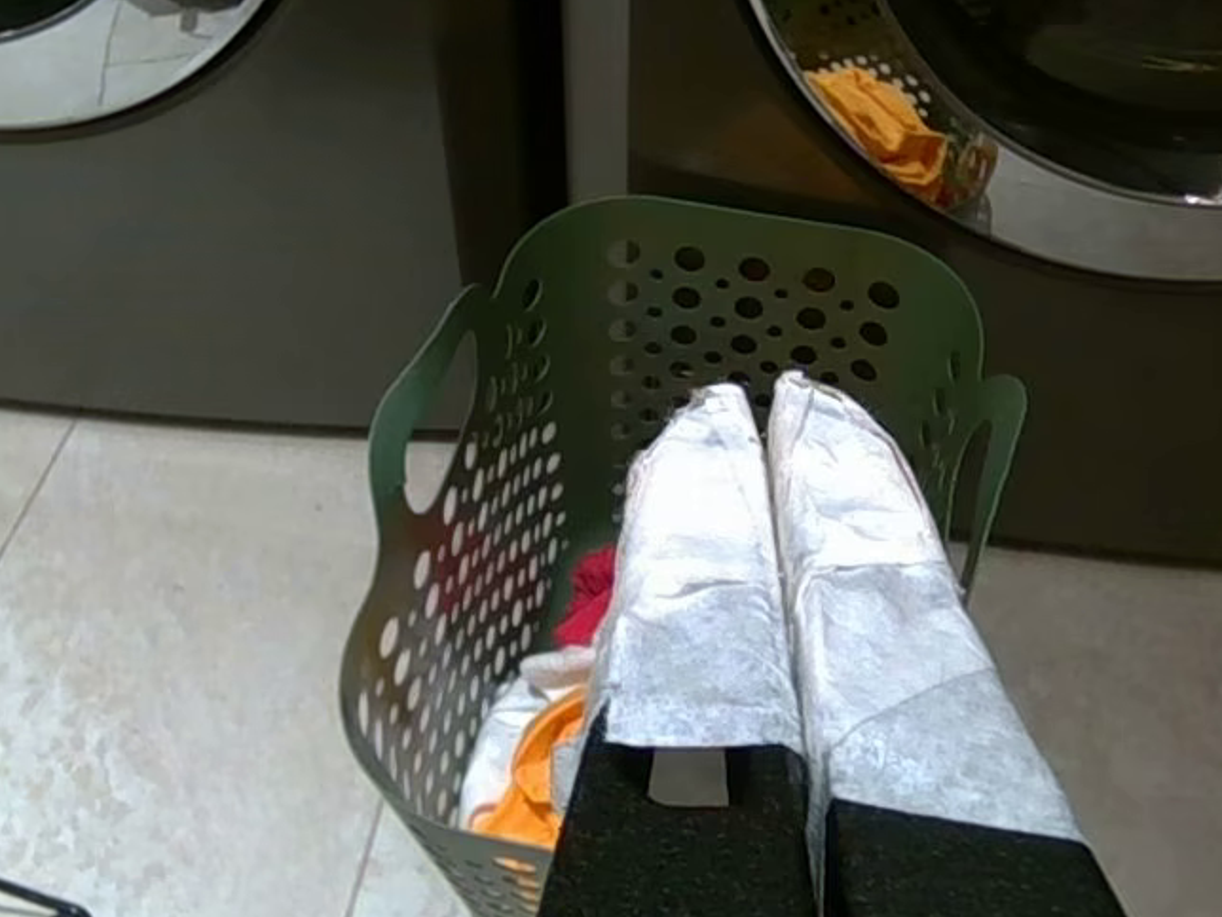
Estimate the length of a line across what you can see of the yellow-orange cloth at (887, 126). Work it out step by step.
Actual span ≈ 8.9 cm
Edges: (833, 69), (940, 182)
Span in the image = √((940 − 833)² + (182 − 69)²) = 156 px
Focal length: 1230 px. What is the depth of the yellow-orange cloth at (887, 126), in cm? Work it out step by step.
Depth = focal length × actual span ÷ span in the image = 1230 × 8.9 ÷ 156 = 70.2 cm
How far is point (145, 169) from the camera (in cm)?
78.2
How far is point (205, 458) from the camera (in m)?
0.974
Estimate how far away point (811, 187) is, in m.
0.715
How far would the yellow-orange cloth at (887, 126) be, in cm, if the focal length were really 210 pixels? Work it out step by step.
Depth = focal length × actual span ÷ span in the image = 210 × 8.9 ÷ 156 = 12.0 cm
